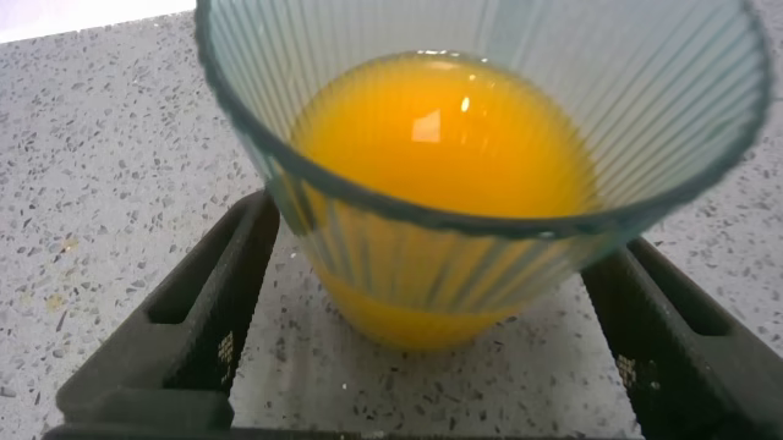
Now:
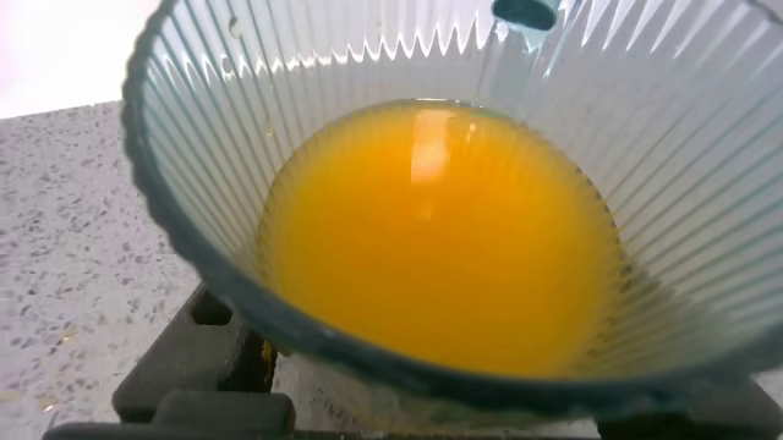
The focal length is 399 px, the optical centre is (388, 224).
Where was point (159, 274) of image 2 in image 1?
[156, 188]
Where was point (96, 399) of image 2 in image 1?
[100, 299]
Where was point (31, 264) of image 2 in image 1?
[29, 181]
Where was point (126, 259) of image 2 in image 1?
[123, 175]
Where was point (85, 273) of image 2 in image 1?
[83, 188]
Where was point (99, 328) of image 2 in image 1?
[100, 237]
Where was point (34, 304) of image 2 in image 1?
[36, 217]
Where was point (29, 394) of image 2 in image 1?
[38, 296]
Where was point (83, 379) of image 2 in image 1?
[88, 283]
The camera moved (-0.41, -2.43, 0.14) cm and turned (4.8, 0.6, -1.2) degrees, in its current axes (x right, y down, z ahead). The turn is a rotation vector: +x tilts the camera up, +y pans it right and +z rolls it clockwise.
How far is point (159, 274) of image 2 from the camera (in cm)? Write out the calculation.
In image 1: (156, 188)
Lens distortion: small
Without the rotation = (156, 188) rotated by (-4.8, -0.6, 1.2) degrees = (152, 217)
Parallax in y = 217 - 274 = -57 px
Pixels from centre = 217 - 224 = -7 px
Depth = (focal length * move down - pixels from centre * move ahead) / parallax = (399 * (-2.43) - (-7) * 0.14) / (-57) = (-969.57 - (-0.98)) / (-57) = -968.59 / (-57) = 17.0 cm
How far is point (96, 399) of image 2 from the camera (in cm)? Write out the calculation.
In image 1: (100, 299)
Lens distortion: small
Without the rotation = (100, 299) rotated by (-4.8, -0.6, 1.2) degrees = (86, 329)
Parallax in y = 329 - 399 = -70 px
Pixels from centre = 329 - 224 = 105 px
Depth = (focal length * move down - pixels from centre * move ahead) / parallax = (399 * (-2.43) - 105 * 0.14) / (-70) = (-969.57 - 14.7) / (-70) = -984.27 / (-70) = 14.1 cm
